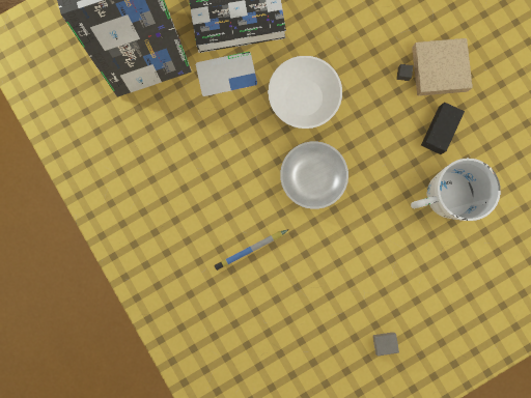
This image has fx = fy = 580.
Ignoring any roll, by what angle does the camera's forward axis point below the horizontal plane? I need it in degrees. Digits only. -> 85
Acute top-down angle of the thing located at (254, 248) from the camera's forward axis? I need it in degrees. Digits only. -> 63
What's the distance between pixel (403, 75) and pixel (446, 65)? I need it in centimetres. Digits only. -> 6
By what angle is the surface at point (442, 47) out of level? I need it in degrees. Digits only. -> 0
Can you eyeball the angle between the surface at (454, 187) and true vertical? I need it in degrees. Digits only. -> 90
